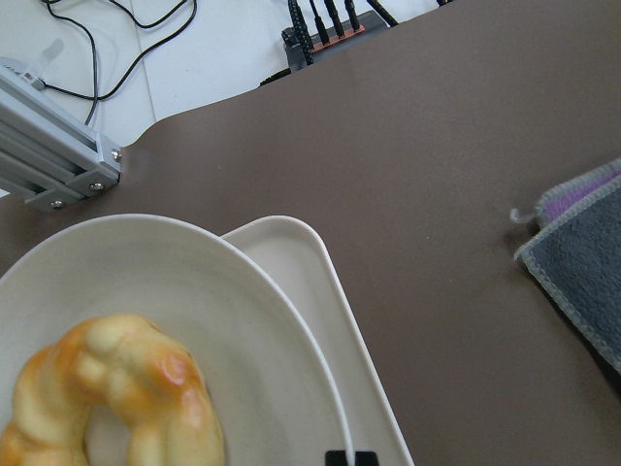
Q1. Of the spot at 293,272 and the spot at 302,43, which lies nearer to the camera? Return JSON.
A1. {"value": "spot at 293,272"}

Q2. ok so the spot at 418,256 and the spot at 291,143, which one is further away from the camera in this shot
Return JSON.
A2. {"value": "spot at 291,143"}

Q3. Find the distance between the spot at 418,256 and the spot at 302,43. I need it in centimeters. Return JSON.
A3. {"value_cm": 20.4}

